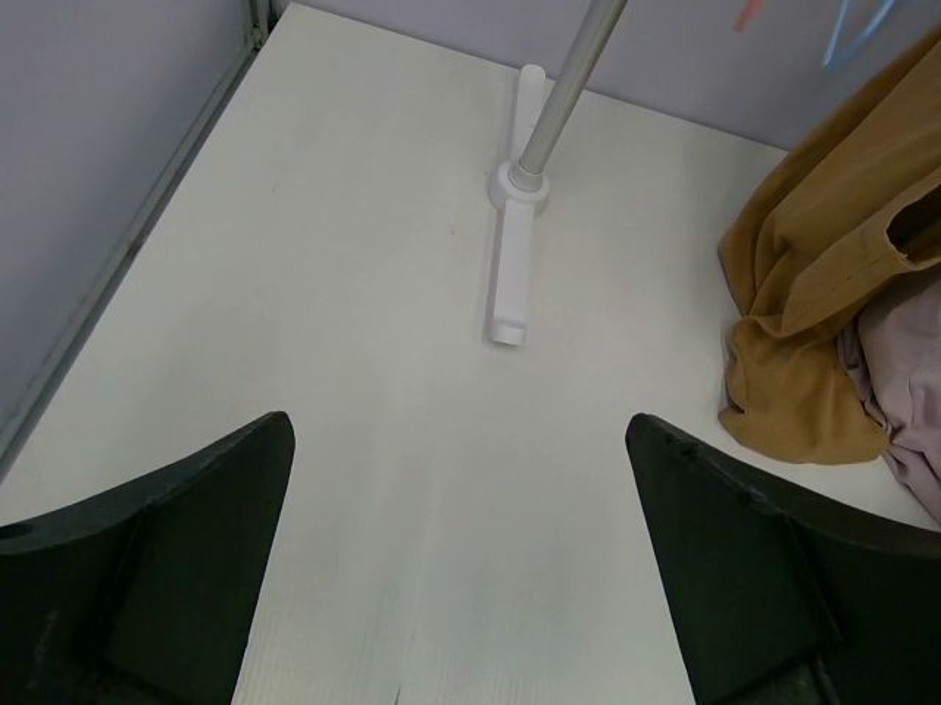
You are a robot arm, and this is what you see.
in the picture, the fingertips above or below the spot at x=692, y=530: above
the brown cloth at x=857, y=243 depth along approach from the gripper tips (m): 0.239
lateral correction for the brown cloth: right
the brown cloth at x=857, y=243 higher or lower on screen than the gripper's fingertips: higher
